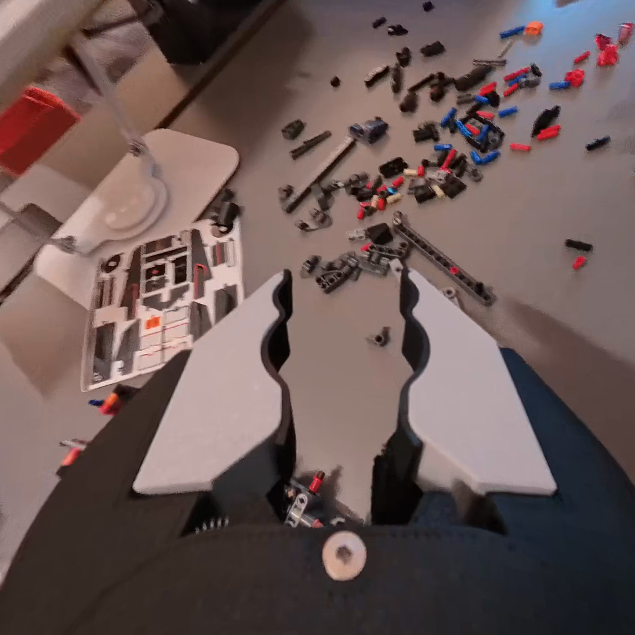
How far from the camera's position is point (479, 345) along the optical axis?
0.090 meters

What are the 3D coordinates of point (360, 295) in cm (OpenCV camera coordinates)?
(3.6, -1.8, 28.4)

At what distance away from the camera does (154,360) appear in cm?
32.0

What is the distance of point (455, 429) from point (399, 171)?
29.7 cm

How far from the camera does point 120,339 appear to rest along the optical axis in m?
0.342

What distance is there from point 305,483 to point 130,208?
1.117 ft

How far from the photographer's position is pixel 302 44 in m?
0.449

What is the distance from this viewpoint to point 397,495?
0.220 meters

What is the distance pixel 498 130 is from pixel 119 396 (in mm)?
385

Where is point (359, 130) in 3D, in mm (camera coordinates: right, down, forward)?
(43, -186, 346)

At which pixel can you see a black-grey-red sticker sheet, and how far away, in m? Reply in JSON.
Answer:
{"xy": [162, 303], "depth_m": 0.345}

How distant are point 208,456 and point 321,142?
1.201ft

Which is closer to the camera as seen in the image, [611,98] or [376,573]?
[376,573]

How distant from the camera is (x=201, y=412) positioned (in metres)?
0.078

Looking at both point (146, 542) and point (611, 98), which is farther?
point (611, 98)

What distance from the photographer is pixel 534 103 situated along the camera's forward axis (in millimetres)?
301

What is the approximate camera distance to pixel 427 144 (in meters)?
0.323
